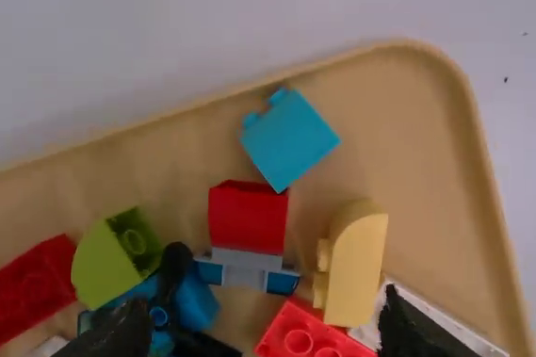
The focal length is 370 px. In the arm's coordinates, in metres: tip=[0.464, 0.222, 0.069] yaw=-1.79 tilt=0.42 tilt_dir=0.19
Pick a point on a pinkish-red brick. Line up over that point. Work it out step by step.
Pinkish-red brick: at (324, 353)
Where the gripper would land: (293, 239)
Offset right in the picture ~ 0.015 m
Offset up in the picture ~ -0.053 m
Picture right, in the arm's axes = (cos(yaw), sin(yaw)) = (cos(-1.79), sin(-1.79)) = (-0.217, -0.976)
Picture up, in the arm's axes = (-sin(yaw), cos(yaw)) = (0.976, -0.217)
Move = offset right * picture right + offset up * picture up = 0.015 * (-0.217, -0.976) + (-0.053) * (0.976, -0.217) = (-0.055, -0.003) m
Goal = tip + move = (0.464, 0.222) + (-0.055, -0.003) = (0.409, 0.219) m
Length of the move = sqrt((-0.055)**2 + (-0.003)**2) = 0.055 m
Lined up to begin with (within 0.02 m)? 0.055 >= 0.02, so no
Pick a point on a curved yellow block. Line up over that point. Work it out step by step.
Curved yellow block: at (357, 264)
Where the gripper would land: (293, 239)
Offset right in the picture ~ 0.028 m
Offset up in the picture ~ -0.002 m
Picture right, in the arm's axes = (cos(yaw), sin(yaw)) = (cos(-1.79), sin(-1.79)) = (-0.217, -0.976)
Picture up, in the arm's axes = (-sin(yaw), cos(yaw)) = (0.976, -0.217)
Move = offset right * picture right + offset up * picture up = 0.028 * (-0.217, -0.976) + (-0.002) * (0.976, -0.217) = (-0.008, -0.027) m
Goal = tip + move = (0.464, 0.222) + (-0.008, -0.027) = (0.456, 0.195) m
Length of the move = sqrt((-0.008)**2 + (-0.027)**2) = 0.028 m
Lined up to begin with (within 0.02 m)? 0.028 >= 0.02, so no
